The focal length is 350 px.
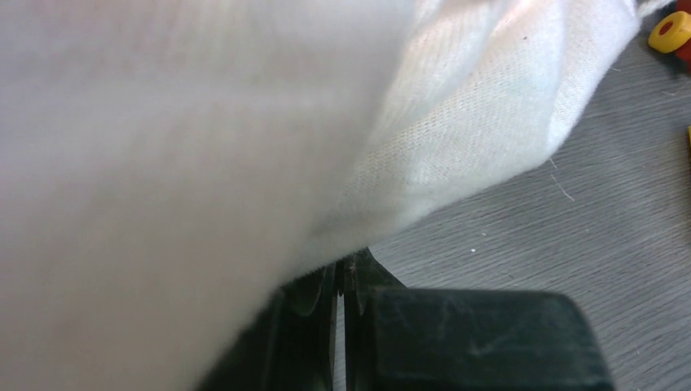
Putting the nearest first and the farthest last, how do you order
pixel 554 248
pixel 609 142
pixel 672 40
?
pixel 554 248 < pixel 609 142 < pixel 672 40

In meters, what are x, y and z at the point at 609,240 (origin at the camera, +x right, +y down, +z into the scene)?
(0.157, 0.025, 0.206)

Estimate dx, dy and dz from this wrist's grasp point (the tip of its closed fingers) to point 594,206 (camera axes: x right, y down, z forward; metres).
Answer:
(0.154, -0.013, 0.063)

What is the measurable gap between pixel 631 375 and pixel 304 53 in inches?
8.81

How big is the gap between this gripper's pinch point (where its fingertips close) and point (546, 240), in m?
0.124

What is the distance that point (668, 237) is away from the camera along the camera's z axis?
218 millimetres

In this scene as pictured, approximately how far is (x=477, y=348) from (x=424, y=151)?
43 millimetres

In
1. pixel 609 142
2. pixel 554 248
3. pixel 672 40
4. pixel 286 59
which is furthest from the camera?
pixel 672 40

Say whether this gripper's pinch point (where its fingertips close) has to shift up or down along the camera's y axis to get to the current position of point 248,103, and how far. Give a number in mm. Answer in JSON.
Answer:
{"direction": "up", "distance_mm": 47}

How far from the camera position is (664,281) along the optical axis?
20.7 centimetres

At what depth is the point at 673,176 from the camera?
237 millimetres

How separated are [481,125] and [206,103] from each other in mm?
83

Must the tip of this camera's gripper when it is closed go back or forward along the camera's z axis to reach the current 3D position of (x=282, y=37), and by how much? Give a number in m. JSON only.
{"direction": "back", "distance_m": 0.040}

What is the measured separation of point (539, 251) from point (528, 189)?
0.119 ft

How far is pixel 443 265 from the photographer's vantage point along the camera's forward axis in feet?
0.576

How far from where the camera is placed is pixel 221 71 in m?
0.113

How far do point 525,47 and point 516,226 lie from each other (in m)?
0.145

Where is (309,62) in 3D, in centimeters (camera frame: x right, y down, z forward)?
(-1.1, -4.1, 10.6)

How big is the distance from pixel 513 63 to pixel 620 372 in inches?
7.68

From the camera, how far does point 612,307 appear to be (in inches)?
7.55

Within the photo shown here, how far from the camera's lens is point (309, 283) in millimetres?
88

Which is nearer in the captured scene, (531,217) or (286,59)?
(286,59)

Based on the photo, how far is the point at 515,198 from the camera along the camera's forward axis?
20.0 cm

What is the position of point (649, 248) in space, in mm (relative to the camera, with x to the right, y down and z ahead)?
(185, 31, 212)

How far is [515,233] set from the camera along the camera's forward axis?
7.56 inches

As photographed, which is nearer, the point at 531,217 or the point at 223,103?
the point at 223,103

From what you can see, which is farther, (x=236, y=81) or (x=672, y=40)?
(x=672, y=40)
